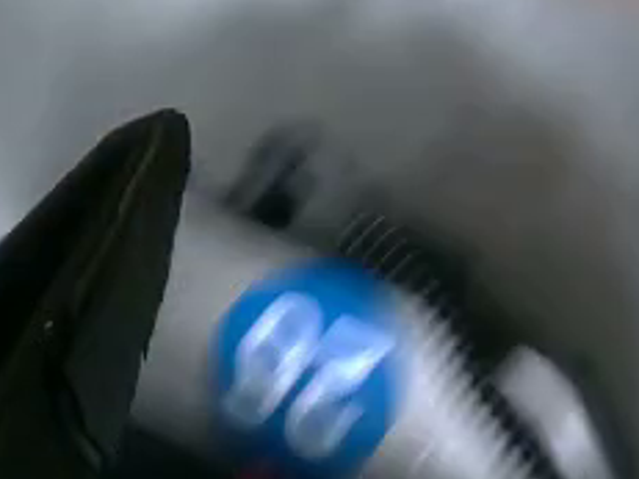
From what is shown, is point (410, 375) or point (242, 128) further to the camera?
point (242, 128)

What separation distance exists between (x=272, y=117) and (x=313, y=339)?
1.001ft

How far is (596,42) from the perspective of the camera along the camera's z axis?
0.611 metres

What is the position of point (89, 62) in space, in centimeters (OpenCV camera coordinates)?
(-18.3, -14.5, 75.7)

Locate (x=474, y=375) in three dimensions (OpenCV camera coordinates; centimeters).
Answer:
(6.9, 6.0, 40.4)

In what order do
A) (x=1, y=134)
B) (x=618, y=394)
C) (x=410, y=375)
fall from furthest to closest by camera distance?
(x=1, y=134) > (x=618, y=394) > (x=410, y=375)

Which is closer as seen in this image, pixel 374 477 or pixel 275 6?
pixel 374 477

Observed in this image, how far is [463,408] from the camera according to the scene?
414 millimetres

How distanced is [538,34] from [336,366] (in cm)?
31.6

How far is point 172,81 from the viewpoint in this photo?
0.732m

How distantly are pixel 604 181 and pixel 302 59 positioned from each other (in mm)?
245

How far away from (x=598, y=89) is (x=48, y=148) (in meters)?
0.448

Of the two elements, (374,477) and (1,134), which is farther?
(1,134)

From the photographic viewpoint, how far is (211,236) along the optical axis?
45.9 centimetres

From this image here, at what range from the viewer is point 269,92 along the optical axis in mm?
703

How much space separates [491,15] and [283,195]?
255 millimetres

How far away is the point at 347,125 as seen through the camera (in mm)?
683

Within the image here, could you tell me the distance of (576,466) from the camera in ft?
1.290

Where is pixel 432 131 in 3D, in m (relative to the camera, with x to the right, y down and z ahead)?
(0.083, -0.080, 0.660)

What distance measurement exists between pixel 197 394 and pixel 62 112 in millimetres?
384

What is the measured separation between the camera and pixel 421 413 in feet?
1.384

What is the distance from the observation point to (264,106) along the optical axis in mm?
706

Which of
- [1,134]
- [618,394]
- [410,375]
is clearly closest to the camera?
[410,375]
